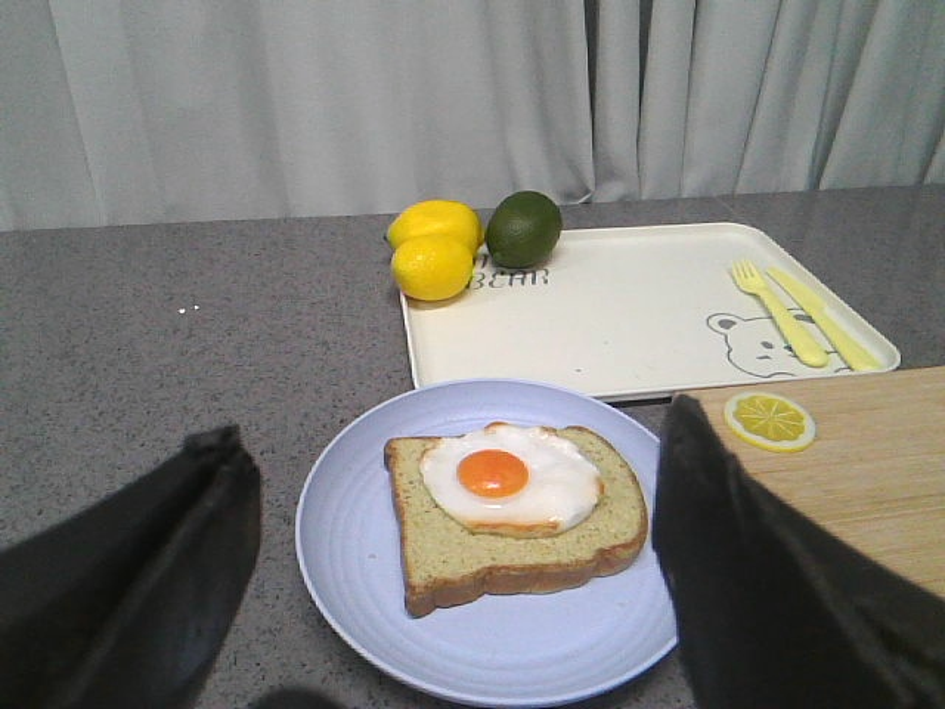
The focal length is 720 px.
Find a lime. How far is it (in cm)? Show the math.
Pixel: (523, 229)
Endpoints: (524, 191), (524, 268)
Apparent span = 268 - 191 = 77 px
True span ~ 7.2 cm
Distance = focal length * true span / apparent span = 720 * 7.2 / 77 = 67.3 cm
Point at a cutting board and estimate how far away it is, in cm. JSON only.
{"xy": [867, 480], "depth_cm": 44.1}
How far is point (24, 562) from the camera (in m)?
0.072
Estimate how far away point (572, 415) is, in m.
0.476
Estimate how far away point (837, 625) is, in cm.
7.1
